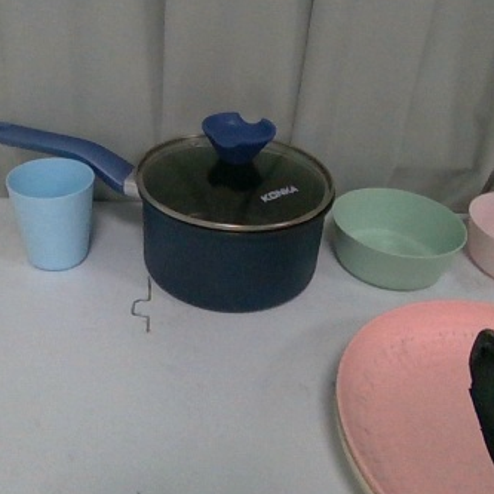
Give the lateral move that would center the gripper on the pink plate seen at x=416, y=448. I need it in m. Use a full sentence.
For the fingers to line up with the pink plate seen at x=416, y=448, the hand should shift 0.153 metres to the right.
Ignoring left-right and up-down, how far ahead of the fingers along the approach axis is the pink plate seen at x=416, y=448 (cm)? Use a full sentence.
To be level with the pink plate seen at x=416, y=448, the gripper must still advance 17.1 centimetres.
